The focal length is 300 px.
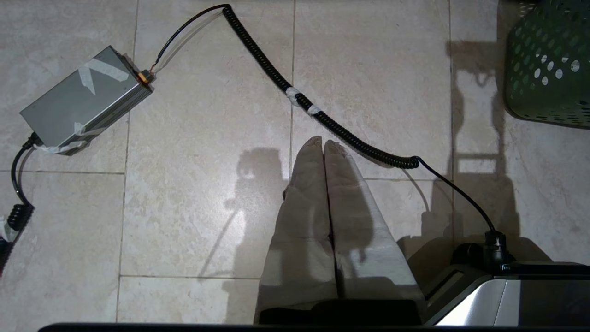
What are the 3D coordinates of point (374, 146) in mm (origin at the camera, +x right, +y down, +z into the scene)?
(159, -41, 612)

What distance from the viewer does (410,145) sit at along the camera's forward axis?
2.010ft

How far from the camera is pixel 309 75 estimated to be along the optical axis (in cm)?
62.3

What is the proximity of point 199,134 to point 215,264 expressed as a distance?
262 mm

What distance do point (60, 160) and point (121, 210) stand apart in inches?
6.40

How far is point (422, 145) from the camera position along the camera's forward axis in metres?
0.61

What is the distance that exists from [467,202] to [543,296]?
27.2 cm

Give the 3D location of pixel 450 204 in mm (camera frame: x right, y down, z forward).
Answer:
(311, 78, 603)

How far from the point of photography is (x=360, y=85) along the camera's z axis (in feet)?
2.04

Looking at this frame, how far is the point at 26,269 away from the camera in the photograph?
59.2 cm

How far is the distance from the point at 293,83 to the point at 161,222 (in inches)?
15.27

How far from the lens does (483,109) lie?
62.0 cm

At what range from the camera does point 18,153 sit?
1.954ft

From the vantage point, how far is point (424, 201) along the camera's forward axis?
60.4 centimetres

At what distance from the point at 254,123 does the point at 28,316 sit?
0.58m

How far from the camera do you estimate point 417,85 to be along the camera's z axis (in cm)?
62.4

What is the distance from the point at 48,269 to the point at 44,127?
0.28 metres

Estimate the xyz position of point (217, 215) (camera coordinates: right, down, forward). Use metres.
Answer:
(-0.156, 0.097, 0.600)
